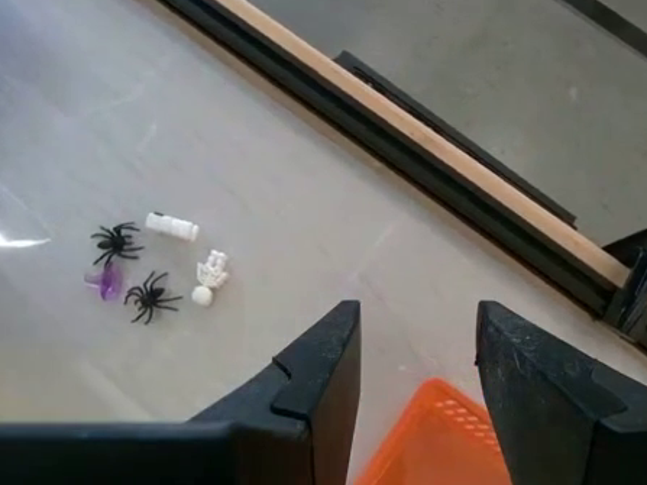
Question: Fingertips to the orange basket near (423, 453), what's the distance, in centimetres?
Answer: The fingertips are 19.9 cm from the orange basket near (423, 453).

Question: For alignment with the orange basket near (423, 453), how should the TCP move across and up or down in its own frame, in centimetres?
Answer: To center the orange basket near (423, 453) on the tool axis, the gripper moves 1.2 cm right and 15.7 cm down.

